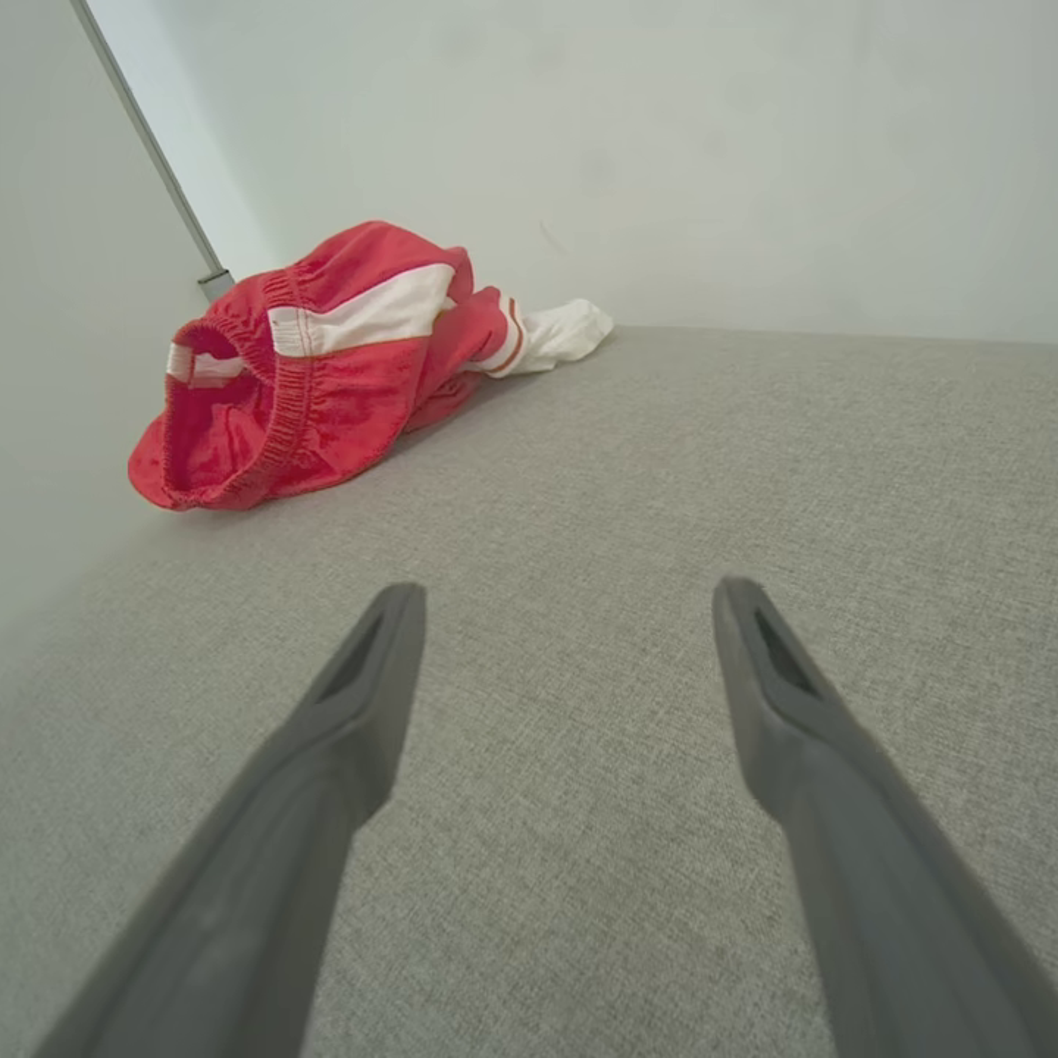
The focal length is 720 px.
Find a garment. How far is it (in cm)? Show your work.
Pixel: (348, 343)
Endpoints: (298, 261), (392, 441)
Apparent span = √((392 - 298)² + (441 - 261)²) = 203 px
Physical span ≈ 10.3 cm
Depth = focal length × physical span / apparent span = 720 × 10.3 / 203 = 36.5 cm
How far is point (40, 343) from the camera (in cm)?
86.7
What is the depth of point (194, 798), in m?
0.249
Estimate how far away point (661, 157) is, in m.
0.585
